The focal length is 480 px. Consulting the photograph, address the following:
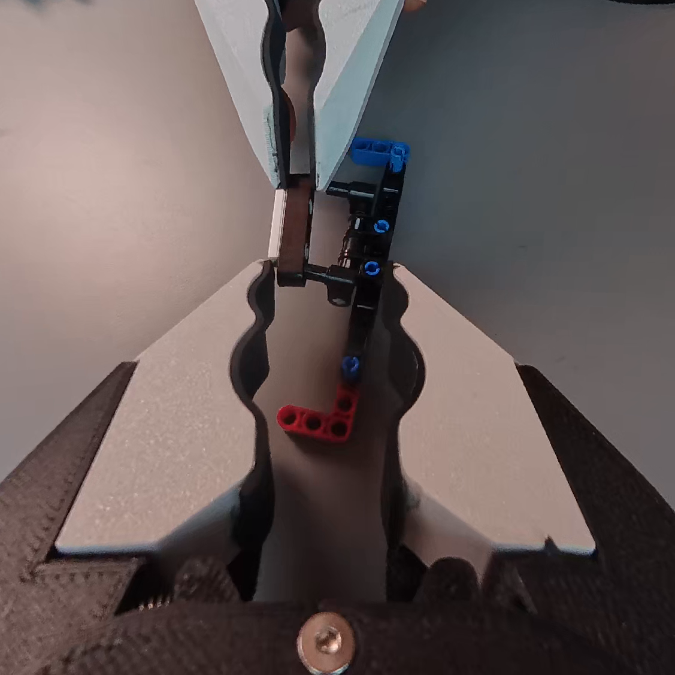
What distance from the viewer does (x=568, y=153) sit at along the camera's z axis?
195mm

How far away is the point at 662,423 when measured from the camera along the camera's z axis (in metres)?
0.155

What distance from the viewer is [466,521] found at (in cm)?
6.8

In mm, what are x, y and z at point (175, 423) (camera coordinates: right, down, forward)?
(-27, 14, 81)

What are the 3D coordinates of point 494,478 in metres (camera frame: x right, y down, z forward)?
(0.023, 0.021, 0.074)

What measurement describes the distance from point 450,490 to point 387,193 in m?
0.127

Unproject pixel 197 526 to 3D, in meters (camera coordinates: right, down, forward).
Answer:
(-0.019, 0.025, 0.067)

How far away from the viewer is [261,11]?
5.32 inches

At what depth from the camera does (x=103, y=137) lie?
20.6cm

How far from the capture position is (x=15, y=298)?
0.178 meters

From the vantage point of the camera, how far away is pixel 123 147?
20.3cm

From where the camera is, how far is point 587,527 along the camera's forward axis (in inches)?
2.66

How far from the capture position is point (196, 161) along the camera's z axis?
20.0 cm
